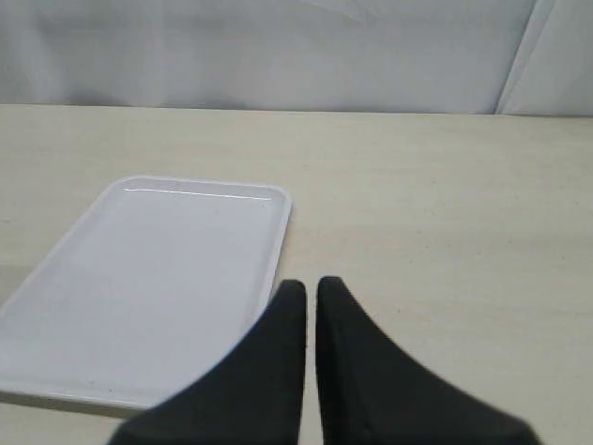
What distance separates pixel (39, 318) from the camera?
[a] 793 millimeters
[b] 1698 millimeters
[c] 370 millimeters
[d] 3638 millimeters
c
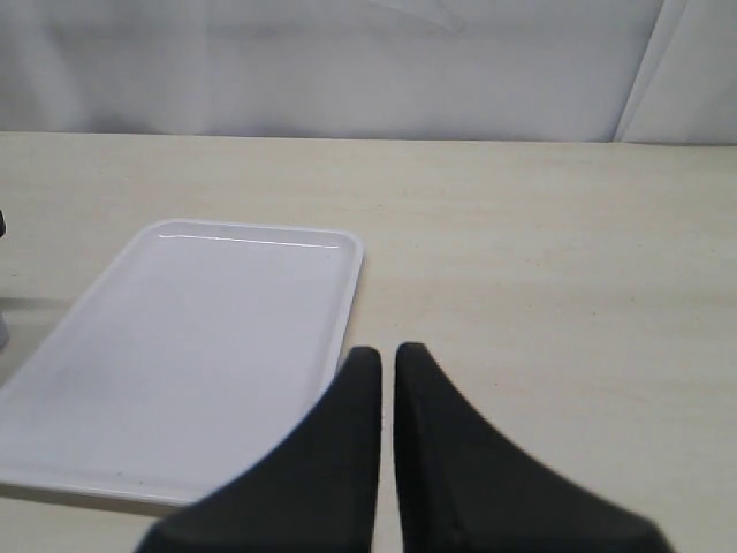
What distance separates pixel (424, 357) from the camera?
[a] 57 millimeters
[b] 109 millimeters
b
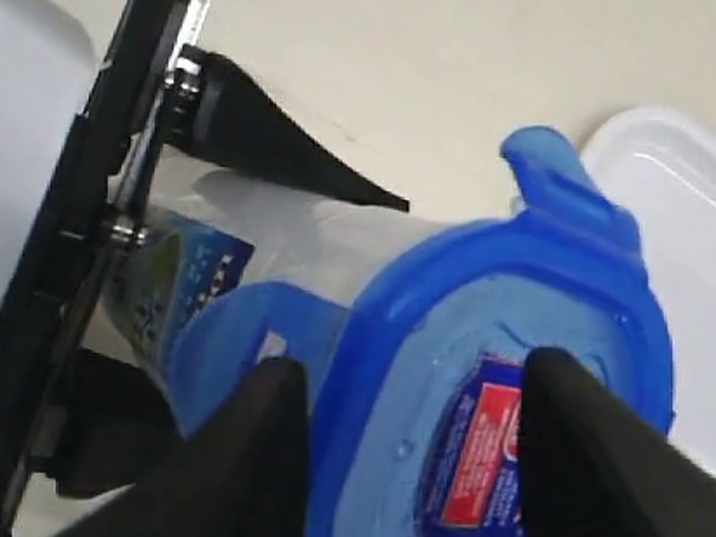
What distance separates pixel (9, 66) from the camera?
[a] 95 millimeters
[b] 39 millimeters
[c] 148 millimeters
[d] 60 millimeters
c
